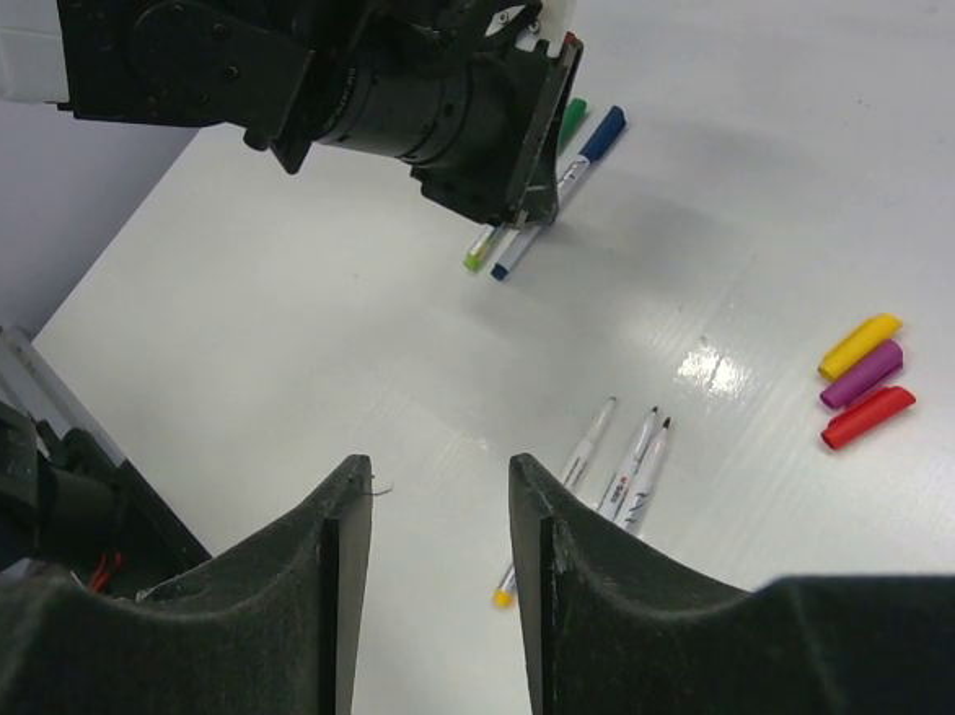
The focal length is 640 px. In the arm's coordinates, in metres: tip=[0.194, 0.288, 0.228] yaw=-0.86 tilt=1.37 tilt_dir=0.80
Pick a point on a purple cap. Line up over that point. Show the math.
Purple cap: pixel (884, 359)
Spot straight below the gripper: (613, 599)
Offset right in the picture ≈ 0.144 m
Offset up in the picture ≈ 0.101 m
Picture right, in the arm's axes = (cos(yaw), sin(yaw)) = (cos(-0.86), sin(-0.86)) = (0.652, -0.758)
Picture up, in the arm's axes = (-sin(yaw), cos(yaw)) = (0.758, 0.652)
Move = offset right × picture right + offset up × picture up = 0.144 × (0.652, -0.758) + 0.101 × (0.758, 0.652) = (0.170, -0.043) m
Target = tip + move = (0.194, 0.288) + (0.170, -0.043) = (0.364, 0.245) m
Length of the move = √(0.170² + (-0.043)²) = 0.175 m
Lined up to begin with (within 0.02 m)? 0.175 ≥ 0.02, so no
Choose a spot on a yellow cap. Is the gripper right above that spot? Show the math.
Yellow cap: pixel (880, 326)
Spot straight below the gripper: (613, 599)
Offset right in the picture ≈ 0.147 m
Offset up in the picture ≈ 0.119 m
Picture right, in the arm's axes = (cos(yaw), sin(yaw)) = (cos(-0.86), sin(-0.86)) = (0.652, -0.758)
Picture up, in the arm's axes = (-sin(yaw), cos(yaw)) = (0.758, 0.652)
Move = offset right × picture right + offset up × picture up = 0.147 × (0.652, -0.758) + 0.119 × (0.758, 0.652) = (0.186, -0.034) m
Target = tip + move = (0.194, 0.288) + (0.186, -0.034) = (0.380, 0.254) m
Length of the move = √(0.186² + (-0.034)²) = 0.189 m
Lined up (within 0.02 m)? 0.189 ≥ 0.02, so no
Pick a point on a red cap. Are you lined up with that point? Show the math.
Red cap: pixel (892, 399)
Spot straight below the gripper: (613, 599)
Offset right in the picture ≈ 0.142 m
Offset up in the picture ≈ 0.079 m
Picture right, in the arm's axes = (cos(yaw), sin(yaw)) = (cos(-0.86), sin(-0.86)) = (0.652, -0.758)
Picture up, in the arm's axes = (-sin(yaw), cos(yaw)) = (0.758, 0.652)
Move = offset right × picture right + offset up × picture up = 0.142 × (0.652, -0.758) + 0.079 × (0.758, 0.652) = (0.152, -0.056) m
Target = tip + move = (0.194, 0.288) + (0.152, -0.056) = (0.346, 0.232) m
Length of the move = √(0.152² + (-0.056)²) = 0.162 m
Lined up (within 0.02 m)? 0.162 ≥ 0.02, so no
